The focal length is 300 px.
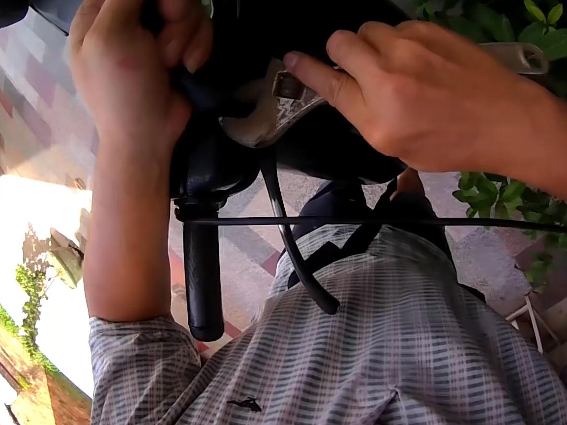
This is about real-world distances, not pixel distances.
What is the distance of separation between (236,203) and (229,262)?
1.718 feet

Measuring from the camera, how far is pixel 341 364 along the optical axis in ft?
0.707

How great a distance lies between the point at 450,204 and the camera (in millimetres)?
1208

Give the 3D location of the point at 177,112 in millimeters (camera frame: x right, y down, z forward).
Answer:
(-65, -61, 170)

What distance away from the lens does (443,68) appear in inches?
4.90

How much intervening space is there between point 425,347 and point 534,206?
0.562 meters

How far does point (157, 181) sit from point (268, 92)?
0.328 feet

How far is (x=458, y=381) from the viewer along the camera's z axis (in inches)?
6.55

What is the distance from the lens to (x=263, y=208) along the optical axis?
1.623 metres

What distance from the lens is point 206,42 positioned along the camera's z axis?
153 mm

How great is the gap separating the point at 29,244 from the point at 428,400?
425.0 cm

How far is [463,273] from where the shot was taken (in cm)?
139.0

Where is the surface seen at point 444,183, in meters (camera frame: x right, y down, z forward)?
(0.728, -0.133, 1.231)

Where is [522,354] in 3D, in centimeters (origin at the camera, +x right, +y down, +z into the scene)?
(19.8, 11.7, 17.0)

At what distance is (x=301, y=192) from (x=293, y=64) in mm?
1321

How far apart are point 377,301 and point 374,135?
0.188 metres

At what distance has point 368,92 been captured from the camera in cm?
14.4

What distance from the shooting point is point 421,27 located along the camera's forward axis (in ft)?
0.428
